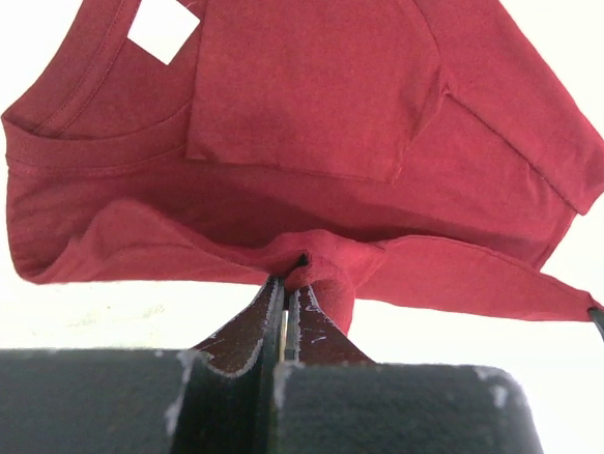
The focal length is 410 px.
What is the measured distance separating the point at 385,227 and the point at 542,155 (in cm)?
21.9

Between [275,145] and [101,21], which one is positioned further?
[275,145]

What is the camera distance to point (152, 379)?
0.106 feet

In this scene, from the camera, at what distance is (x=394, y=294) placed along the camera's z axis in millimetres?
437

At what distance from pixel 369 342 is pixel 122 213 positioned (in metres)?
0.324

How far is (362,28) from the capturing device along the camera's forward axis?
0.288 metres

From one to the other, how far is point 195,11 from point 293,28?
0.209 ft

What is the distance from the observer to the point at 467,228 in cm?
45.4

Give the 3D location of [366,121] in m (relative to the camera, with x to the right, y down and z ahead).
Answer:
(0.051, -0.084, 0.324)

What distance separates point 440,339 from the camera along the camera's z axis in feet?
1.763

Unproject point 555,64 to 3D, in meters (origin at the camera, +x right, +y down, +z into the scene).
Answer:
(0.262, -0.167, 0.413)

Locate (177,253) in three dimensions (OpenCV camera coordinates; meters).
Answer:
(-0.074, 0.016, 0.241)

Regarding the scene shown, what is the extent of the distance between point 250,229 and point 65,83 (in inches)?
6.05

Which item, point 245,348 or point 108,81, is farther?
point 108,81

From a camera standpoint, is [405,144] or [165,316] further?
[405,144]

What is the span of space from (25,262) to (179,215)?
9.8 centimetres

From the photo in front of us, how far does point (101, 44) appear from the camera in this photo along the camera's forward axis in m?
0.221

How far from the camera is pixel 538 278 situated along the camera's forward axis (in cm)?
46.9

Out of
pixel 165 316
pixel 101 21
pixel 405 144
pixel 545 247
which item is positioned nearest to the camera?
pixel 101 21

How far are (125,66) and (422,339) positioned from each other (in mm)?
447

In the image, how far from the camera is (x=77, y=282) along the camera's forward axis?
0.273m

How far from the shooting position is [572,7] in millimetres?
389

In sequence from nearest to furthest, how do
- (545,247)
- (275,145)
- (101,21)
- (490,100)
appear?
(101,21) → (275,145) → (490,100) → (545,247)
